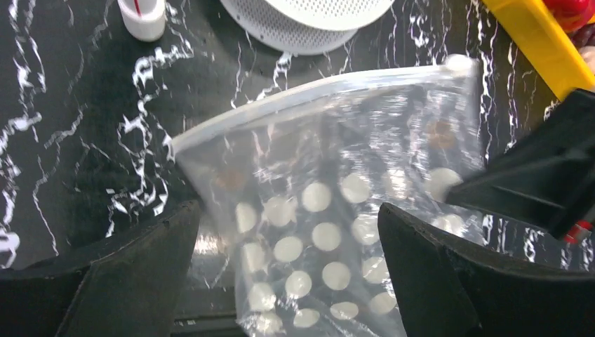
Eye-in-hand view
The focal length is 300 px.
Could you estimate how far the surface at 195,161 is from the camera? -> The camera is 28.4 centimetres from the surface at 195,161.
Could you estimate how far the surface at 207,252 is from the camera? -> The camera is 30.3 centimetres from the surface at 207,252.
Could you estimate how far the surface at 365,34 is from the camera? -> The camera is 37.1 centimetres from the surface at 365,34.
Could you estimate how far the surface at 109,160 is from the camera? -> The camera is 27.1 centimetres from the surface at 109,160.
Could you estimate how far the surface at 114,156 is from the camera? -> The camera is 27.3 centimetres from the surface at 114,156.
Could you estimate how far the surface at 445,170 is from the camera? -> The camera is 24.7 centimetres from the surface at 445,170.
